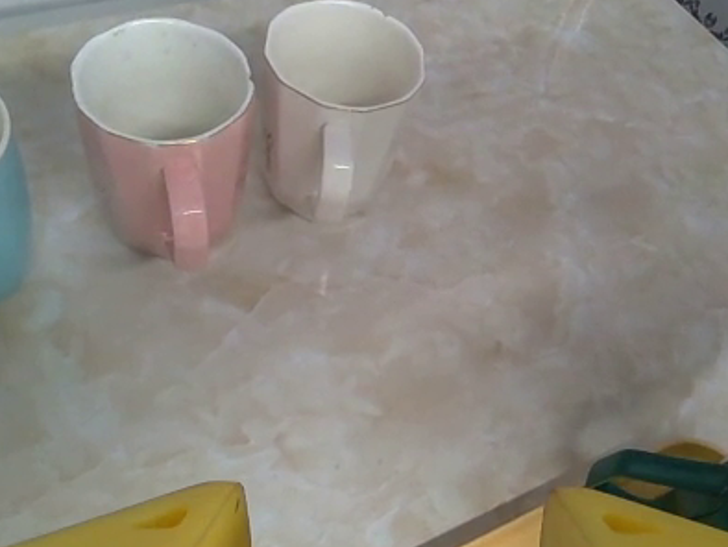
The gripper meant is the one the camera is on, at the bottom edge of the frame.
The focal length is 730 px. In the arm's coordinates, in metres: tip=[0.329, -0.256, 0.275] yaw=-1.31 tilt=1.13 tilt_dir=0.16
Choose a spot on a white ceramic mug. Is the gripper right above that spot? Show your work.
White ceramic mug: at (342, 60)
Where the gripper would land: below the image
Offset right in the image ~ 0.005 m
Offset up in the image ~ 0.306 m
Image right, in the arm's axes = (cos(yaw), sin(yaw)) = (cos(-1.31), sin(-1.31)) = (0.258, -0.966)
Image up, in the arm's axes = (-sin(yaw), cos(yaw)) = (0.966, 0.258)
Move = offset right * image right + offset up * image up = 0.005 * (0.258, -0.966) + 0.306 * (0.966, 0.258) = (0.297, 0.074) m
Goal = tip + move = (0.329, -0.256) + (0.297, 0.074) = (0.626, -0.182) m
Length of the move = sqrt(0.297**2 + 0.074**2) = 0.306 m
Lined up (within 0.02 m)? 0.306 >= 0.02, so no
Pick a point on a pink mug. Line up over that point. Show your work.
Pink mug: at (163, 84)
Where the gripper would land: below the image
Offset right in the image ~ -0.085 m
Offset up in the image ~ 0.266 m
Image right, in the arm's axes = (cos(yaw), sin(yaw)) = (cos(-1.31), sin(-1.31)) = (0.258, -0.966)
Image up, in the arm's axes = (-sin(yaw), cos(yaw)) = (0.966, 0.258)
Move = offset right * image right + offset up * image up = -0.085 * (0.258, -0.966) + 0.266 * (0.966, 0.258) = (0.235, 0.151) m
Goal = tip + move = (0.329, -0.256) + (0.235, 0.151) = (0.564, -0.105) m
Length of the move = sqrt(0.235**2 + 0.151**2) = 0.279 m
Already lined up (within 0.02 m)? 0.279 >= 0.02, so no
